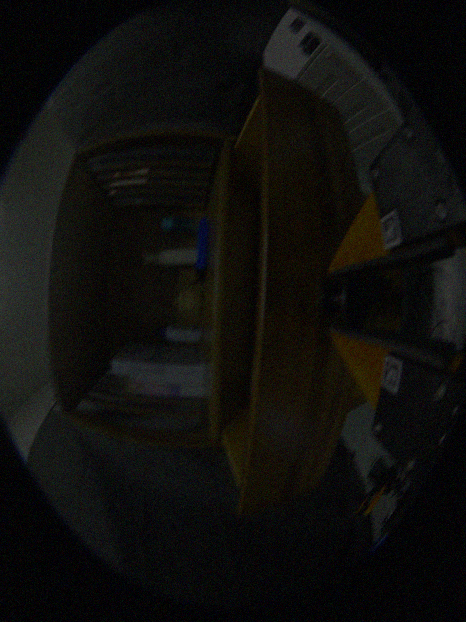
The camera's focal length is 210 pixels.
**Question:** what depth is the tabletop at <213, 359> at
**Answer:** 32.2 cm

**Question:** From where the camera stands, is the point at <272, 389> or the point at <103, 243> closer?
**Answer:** the point at <272, 389>

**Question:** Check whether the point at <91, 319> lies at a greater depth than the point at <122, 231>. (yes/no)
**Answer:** no

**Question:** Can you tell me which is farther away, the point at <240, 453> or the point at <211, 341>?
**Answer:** the point at <211, 341>

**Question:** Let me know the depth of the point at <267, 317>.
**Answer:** 14.2 cm

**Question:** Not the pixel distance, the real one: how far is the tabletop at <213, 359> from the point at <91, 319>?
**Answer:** 45.7 cm

